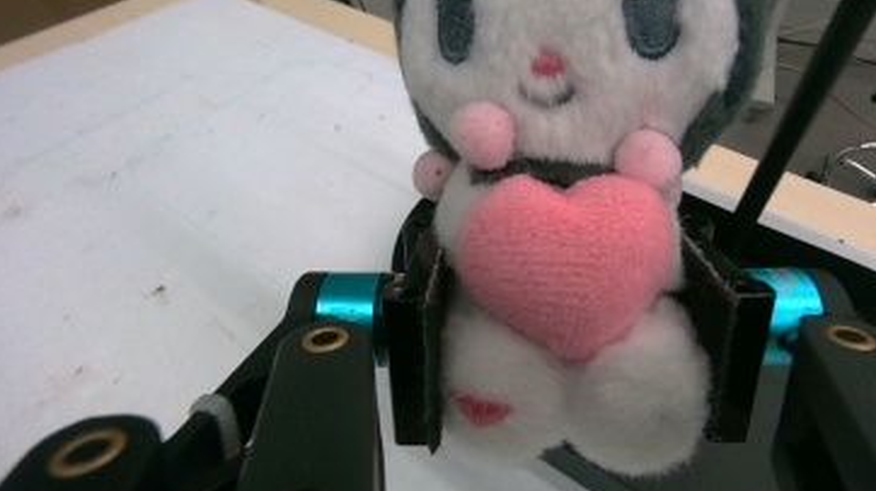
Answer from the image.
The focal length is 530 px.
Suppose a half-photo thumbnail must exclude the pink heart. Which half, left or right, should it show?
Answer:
Left.
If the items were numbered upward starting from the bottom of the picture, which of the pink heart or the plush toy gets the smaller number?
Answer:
The pink heart.
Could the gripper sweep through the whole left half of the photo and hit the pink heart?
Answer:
No.
